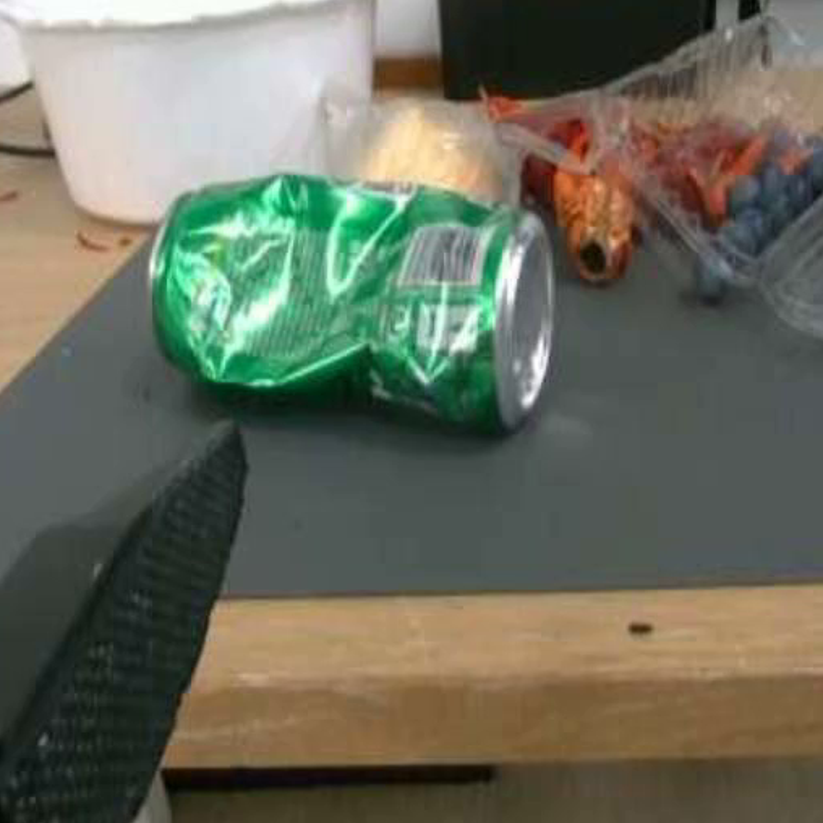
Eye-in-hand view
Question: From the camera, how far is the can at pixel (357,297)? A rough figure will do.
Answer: 28 centimetres

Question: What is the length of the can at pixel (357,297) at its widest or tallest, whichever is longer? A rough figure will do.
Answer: 14 centimetres

